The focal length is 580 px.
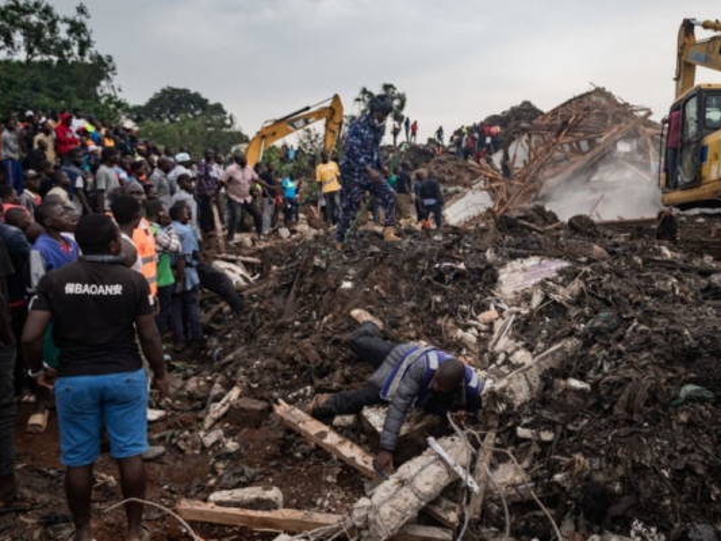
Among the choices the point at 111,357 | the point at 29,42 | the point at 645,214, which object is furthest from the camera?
the point at 29,42

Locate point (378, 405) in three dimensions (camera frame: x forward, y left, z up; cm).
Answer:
(454, -14, -106)

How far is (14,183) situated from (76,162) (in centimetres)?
158

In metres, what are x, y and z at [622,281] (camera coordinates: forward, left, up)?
(5.62, -2.63, -0.12)

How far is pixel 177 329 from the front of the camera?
6.98m

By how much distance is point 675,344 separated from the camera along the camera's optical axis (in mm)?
3998

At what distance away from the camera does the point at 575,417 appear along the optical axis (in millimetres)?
3880

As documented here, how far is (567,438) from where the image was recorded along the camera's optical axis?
3.74 meters

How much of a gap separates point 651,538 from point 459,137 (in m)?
23.7

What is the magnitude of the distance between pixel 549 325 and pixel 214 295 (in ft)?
16.9

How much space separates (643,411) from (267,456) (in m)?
2.77

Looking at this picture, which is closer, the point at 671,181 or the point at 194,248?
the point at 194,248

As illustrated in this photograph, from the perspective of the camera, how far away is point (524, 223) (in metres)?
8.26

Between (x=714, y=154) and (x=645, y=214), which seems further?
(x=645, y=214)

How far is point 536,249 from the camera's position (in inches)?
275

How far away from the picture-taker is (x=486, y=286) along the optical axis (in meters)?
6.32

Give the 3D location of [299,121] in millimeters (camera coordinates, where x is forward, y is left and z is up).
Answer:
(12179, 1250, 3111)

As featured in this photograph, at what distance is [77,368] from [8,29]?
1658cm

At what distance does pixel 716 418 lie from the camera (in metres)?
3.49

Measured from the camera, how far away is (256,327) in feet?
23.3

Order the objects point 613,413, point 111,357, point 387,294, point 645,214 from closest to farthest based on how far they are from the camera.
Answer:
point 111,357, point 613,413, point 387,294, point 645,214

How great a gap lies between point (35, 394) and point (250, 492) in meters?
2.24

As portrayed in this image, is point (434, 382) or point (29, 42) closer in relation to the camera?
point (434, 382)
